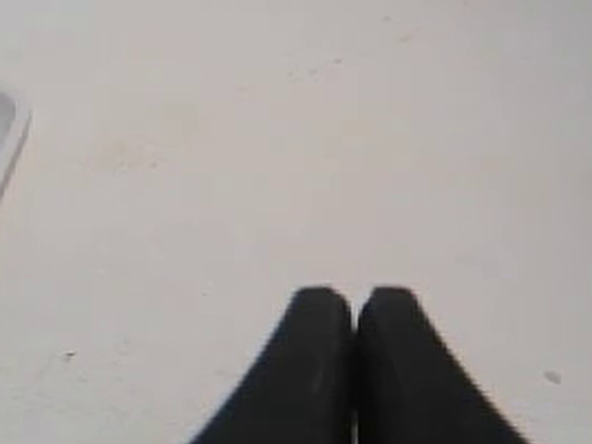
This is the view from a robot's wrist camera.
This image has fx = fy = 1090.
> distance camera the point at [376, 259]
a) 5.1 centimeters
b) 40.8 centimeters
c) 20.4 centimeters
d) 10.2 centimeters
b) 40.8 centimeters
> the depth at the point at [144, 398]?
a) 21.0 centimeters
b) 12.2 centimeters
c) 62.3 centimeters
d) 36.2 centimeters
d) 36.2 centimeters
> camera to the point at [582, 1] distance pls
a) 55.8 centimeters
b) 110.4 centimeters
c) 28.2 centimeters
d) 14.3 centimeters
a) 55.8 centimeters
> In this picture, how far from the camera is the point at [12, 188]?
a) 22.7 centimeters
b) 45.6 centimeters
b) 45.6 centimeters
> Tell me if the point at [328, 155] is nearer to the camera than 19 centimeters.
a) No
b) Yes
a) No
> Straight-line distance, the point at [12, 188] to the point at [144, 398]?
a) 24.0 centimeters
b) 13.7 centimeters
b) 13.7 centimeters
